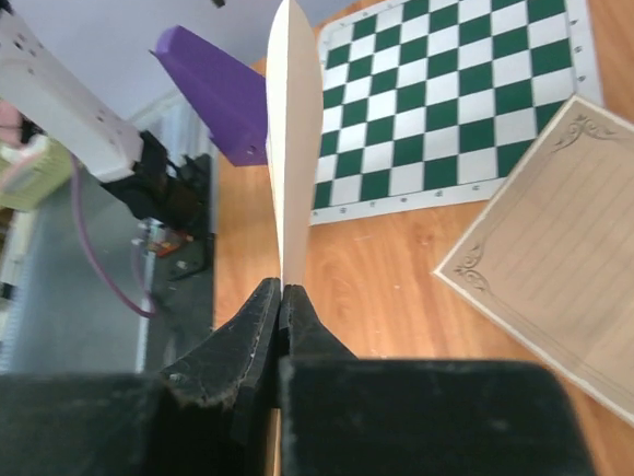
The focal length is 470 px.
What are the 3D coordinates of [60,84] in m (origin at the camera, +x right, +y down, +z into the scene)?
(-0.253, -0.151, 0.450)

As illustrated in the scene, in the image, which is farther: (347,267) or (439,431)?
(347,267)

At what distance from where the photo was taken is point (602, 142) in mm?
371

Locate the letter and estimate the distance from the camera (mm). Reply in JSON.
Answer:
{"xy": [630, 292], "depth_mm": 361}

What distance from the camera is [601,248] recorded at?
0.367 m

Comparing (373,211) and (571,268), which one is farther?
(373,211)

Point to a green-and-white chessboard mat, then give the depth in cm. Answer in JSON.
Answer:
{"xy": [455, 84], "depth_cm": 52.8}

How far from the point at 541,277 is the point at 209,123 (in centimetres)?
42.2

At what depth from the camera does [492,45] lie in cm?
52.2

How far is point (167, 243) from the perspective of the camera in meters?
0.665

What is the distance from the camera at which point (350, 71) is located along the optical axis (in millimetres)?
628

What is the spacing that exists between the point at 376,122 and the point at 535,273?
27.2 centimetres

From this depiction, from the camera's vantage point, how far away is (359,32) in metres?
0.653

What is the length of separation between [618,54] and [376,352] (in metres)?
0.362

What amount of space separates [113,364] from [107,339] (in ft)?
0.148

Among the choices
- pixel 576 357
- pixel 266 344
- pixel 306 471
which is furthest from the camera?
pixel 576 357

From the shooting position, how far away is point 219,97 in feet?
1.805

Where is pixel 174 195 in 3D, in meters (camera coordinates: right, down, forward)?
(-0.190, -0.057, 0.618)

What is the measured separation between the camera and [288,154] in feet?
0.484

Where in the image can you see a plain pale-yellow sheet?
(293, 118)
